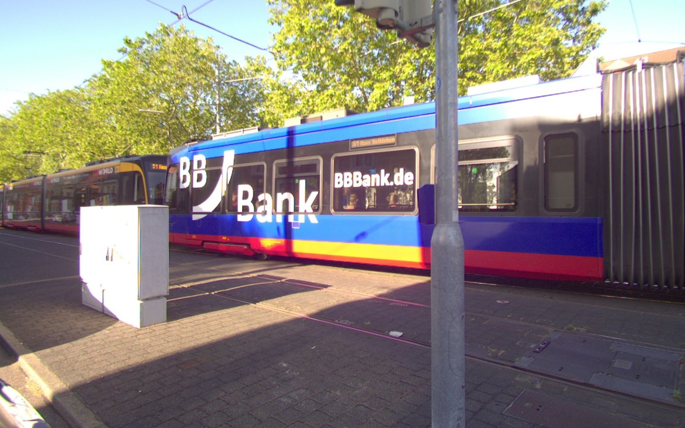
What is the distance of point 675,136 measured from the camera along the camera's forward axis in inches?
214

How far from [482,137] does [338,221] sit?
3301mm

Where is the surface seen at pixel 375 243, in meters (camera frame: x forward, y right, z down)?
(8.06, 0.64, 0.57)

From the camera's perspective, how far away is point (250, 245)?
34.7 ft

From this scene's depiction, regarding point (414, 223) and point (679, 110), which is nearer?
point (679, 110)

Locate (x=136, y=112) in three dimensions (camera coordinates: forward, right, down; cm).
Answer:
(2789, -1437, -683)

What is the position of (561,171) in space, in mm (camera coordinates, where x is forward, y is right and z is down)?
(6103, 3281, -623)

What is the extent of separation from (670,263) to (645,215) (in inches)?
26.6

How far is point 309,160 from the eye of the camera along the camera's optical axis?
9.13 metres

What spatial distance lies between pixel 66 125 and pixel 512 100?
137ft

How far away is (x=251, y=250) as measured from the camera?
10.1 m

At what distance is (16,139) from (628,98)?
242 ft

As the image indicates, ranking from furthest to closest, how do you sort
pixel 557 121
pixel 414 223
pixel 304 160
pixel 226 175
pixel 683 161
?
pixel 226 175 > pixel 304 160 > pixel 414 223 > pixel 557 121 > pixel 683 161

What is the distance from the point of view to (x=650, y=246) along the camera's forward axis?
5.60m

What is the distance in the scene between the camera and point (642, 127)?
5683 millimetres

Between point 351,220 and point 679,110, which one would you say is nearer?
point 679,110

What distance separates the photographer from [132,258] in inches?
183

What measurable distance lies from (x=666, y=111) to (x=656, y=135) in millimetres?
350

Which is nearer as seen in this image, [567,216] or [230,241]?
[567,216]

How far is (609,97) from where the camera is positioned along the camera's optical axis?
227 inches

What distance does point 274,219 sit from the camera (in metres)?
9.67

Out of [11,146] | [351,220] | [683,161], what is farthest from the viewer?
[11,146]

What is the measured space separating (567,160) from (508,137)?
919mm
